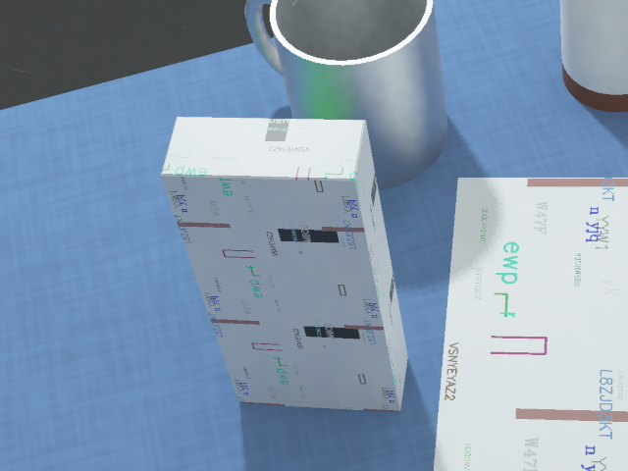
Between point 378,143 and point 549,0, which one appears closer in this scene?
point 378,143

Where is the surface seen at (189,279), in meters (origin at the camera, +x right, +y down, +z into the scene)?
(-0.069, 0.024, 0.880)

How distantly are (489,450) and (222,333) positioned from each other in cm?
14.6

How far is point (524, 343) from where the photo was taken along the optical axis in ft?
2.69

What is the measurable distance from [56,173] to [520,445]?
33.5 cm

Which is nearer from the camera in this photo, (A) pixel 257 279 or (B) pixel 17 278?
(A) pixel 257 279

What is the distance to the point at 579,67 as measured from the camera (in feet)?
2.94

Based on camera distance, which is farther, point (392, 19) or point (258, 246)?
point (392, 19)

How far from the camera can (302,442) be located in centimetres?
80.4

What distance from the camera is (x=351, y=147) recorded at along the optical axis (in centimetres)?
67.1

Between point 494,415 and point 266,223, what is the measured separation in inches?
7.13

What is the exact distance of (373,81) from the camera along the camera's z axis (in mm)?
830

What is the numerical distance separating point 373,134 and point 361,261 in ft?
0.56

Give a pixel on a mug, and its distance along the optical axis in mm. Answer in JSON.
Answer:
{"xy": [364, 85], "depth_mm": 831}

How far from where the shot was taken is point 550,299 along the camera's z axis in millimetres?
835

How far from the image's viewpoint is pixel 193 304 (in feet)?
2.85

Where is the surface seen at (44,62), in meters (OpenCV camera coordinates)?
(-0.361, -0.232, 2.107)

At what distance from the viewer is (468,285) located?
849 millimetres
